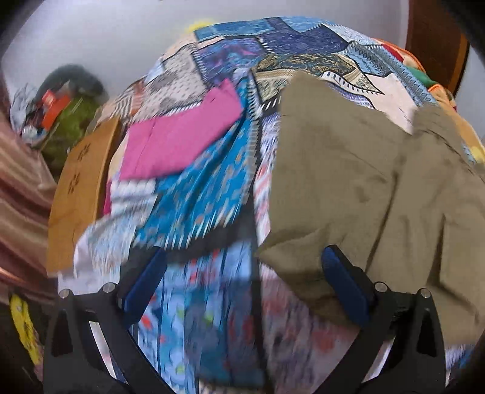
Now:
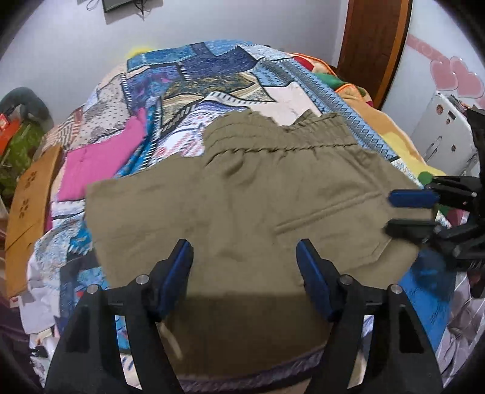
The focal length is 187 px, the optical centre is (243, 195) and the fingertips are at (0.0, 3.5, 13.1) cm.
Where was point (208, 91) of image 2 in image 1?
[320, 70]
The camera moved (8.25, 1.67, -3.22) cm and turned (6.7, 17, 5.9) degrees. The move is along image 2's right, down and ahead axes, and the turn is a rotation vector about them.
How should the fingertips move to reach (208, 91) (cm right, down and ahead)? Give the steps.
Same point in image 1: (320, 70)
Lens distortion: too large to triangulate
Estimated depth ≈ 27.7 cm
Right of the camera ≈ -5.9 cm
Down from the camera ≈ -17.5 cm
Offset = (right, down, depth) − fingertips = (-5.9, -17.5, 27.7) − (0.0, 3.5, 13.1) = (-5.9, -21.0, 14.6) cm
Between the fingers? no
